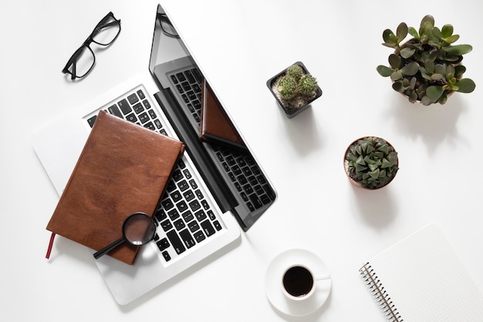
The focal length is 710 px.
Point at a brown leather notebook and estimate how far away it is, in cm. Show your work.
Pixel: (113, 184)
Edges: (48, 253), (149, 130)
Span in pixels = √((149 - 48)² + (253 - 130)²) = 159 px
Real span ≈ 26.0 cm
Distance = focal length × real span / span in pixels = 710 × 26.0 / 159 = 116.1 cm
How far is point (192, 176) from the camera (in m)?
1.174
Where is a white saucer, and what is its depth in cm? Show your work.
Pixel: (277, 283)
Edges: (287, 250), (305, 314)
Span in pixels = √((305 - 287)² + (314 - 250)²) = 66 px
Real span ≈ 11.0 cm
Distance = focal length × real span / span in pixels = 710 × 11.0 / 66 = 118.3 cm
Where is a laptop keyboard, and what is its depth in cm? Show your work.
Pixel: (181, 188)
Edges: (129, 93), (197, 242)
Span in pixels = √((197 - 129)² + (242 - 93)²) = 164 px
Real span ≈ 27.1 cm
Distance = focal length × real span / span in pixels = 710 × 27.1 / 164 = 117.3 cm
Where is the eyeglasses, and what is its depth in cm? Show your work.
Pixel: (87, 52)
Edges: (70, 75), (116, 18)
Span in pixels = √((116 - 70)² + (75 - 18)²) = 73 px
Real span ≈ 12.6 cm
Distance = focal length × real span / span in pixels = 710 × 12.6 / 73 = 122.5 cm
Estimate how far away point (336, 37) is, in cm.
122.0
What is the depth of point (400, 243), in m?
1.161
